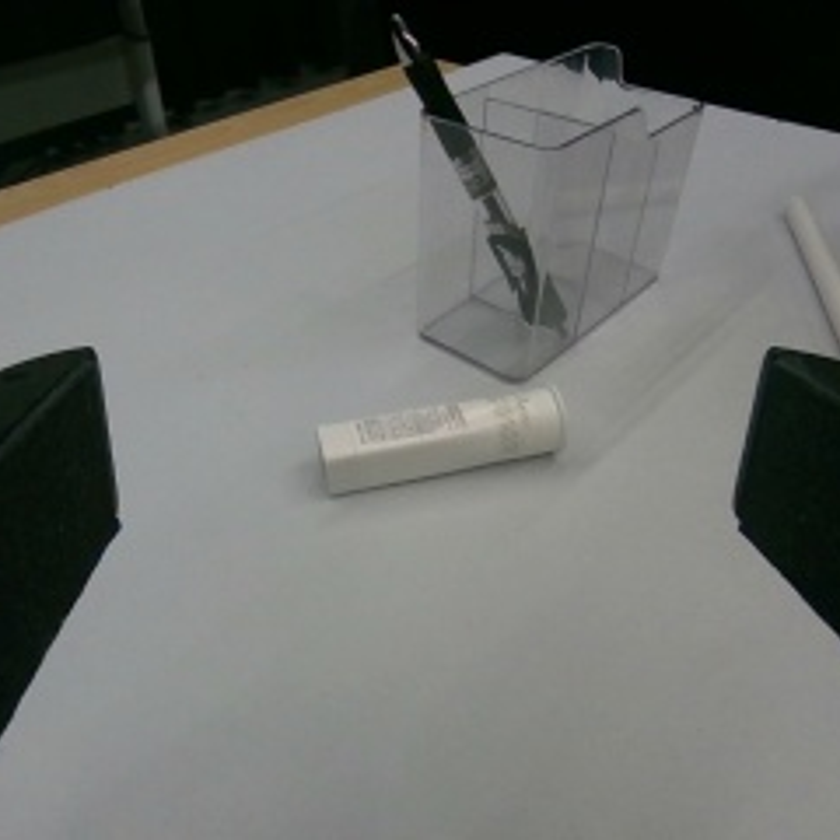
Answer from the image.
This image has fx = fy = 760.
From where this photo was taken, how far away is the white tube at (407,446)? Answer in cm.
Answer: 26.7 cm.
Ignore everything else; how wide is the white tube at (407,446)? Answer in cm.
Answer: 2.3 cm.
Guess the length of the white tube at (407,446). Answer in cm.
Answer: 8.8 cm.
